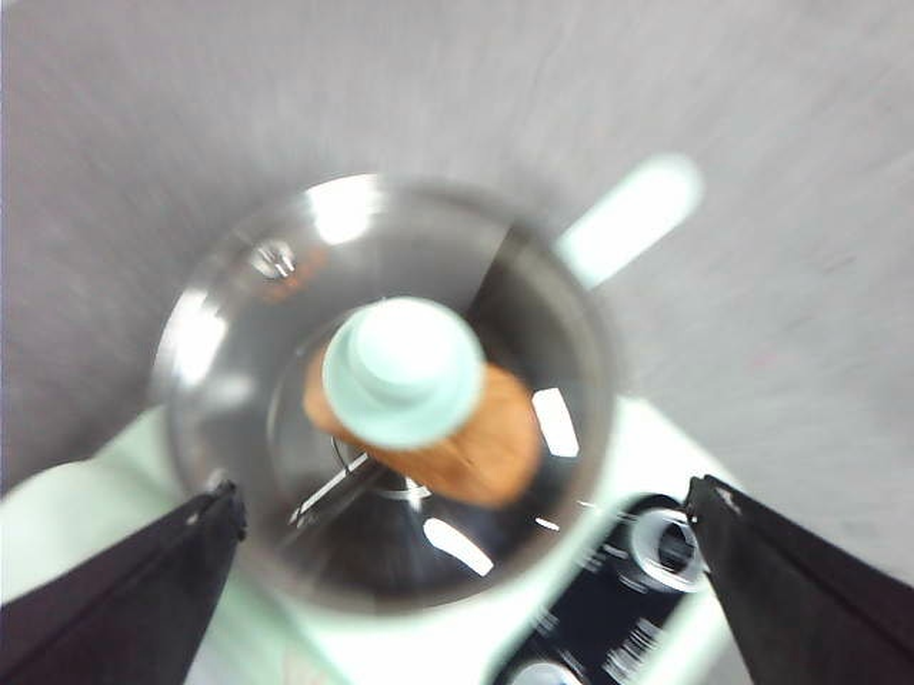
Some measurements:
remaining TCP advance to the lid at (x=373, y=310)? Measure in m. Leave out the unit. 0.070
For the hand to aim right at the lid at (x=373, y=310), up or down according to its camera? up
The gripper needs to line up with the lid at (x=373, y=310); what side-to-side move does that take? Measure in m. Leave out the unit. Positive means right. -0.028
